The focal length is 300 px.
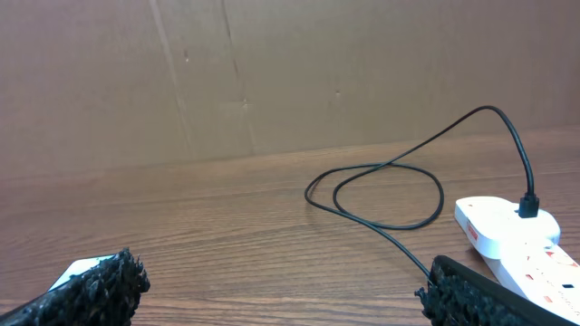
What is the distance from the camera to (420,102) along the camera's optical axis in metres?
0.572

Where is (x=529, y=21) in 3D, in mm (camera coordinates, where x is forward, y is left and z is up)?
(497, -413, 240)

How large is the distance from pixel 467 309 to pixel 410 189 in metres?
0.394

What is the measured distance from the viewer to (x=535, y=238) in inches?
10.41

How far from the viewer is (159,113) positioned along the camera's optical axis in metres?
0.641

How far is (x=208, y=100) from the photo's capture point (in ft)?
2.023

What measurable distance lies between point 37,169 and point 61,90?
9.66 inches

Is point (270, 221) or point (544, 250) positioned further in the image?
point (270, 221)

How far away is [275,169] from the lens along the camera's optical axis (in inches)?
23.03

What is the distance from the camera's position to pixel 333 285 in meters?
0.312

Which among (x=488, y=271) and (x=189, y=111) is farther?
(x=189, y=111)

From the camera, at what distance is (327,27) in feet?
1.757

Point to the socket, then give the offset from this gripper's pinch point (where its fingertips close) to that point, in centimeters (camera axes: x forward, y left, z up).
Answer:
(517,230), offset (17.2, -21.1, -2.8)

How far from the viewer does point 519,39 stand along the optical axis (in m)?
0.510

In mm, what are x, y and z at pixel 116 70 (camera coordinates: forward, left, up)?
(611, 358, 193)

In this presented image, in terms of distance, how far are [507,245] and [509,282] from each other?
32 mm

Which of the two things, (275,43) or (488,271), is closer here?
(488,271)

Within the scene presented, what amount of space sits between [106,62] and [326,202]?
536mm
